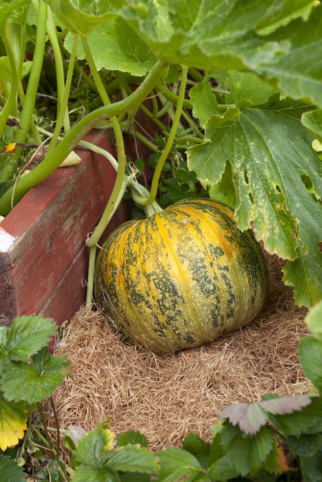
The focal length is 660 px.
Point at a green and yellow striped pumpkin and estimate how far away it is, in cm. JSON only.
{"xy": [180, 276], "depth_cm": 97.2}
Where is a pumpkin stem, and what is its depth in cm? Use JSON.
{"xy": [145, 196], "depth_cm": 108.2}
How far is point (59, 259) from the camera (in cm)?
99.2
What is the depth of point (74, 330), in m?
1.024
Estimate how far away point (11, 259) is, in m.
0.860
